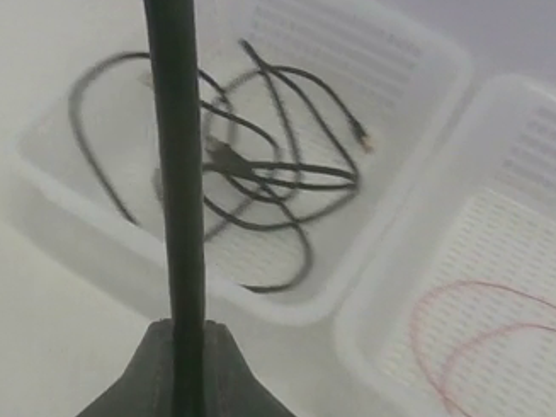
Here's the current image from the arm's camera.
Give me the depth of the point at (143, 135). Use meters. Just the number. 0.611
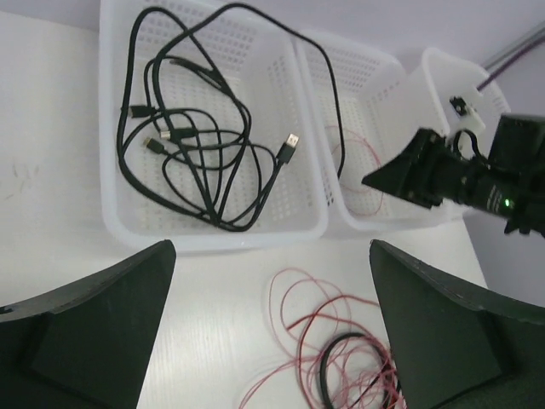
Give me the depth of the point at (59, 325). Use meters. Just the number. 0.072
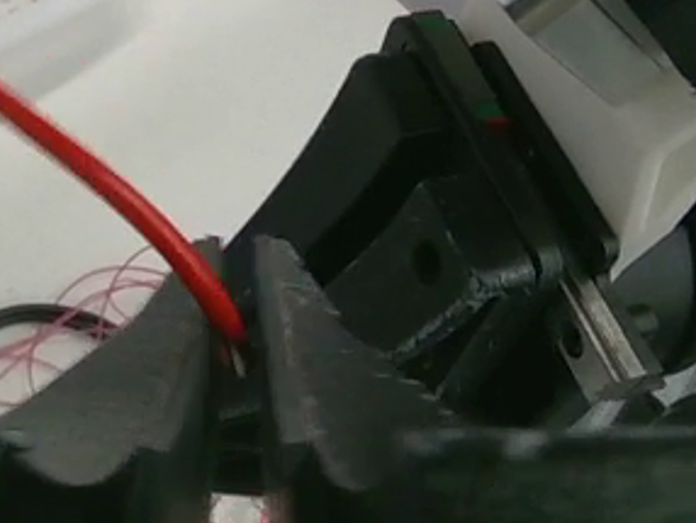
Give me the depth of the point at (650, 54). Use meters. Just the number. 0.142
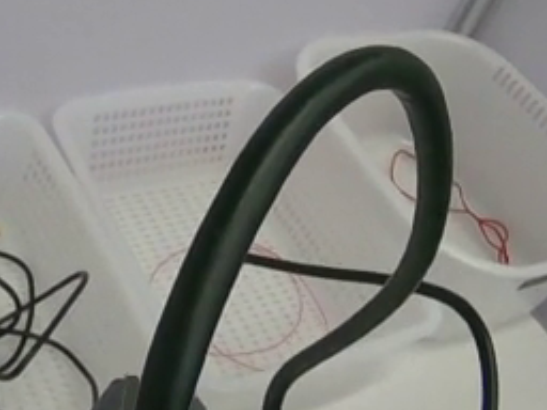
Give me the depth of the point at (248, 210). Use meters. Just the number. 0.108
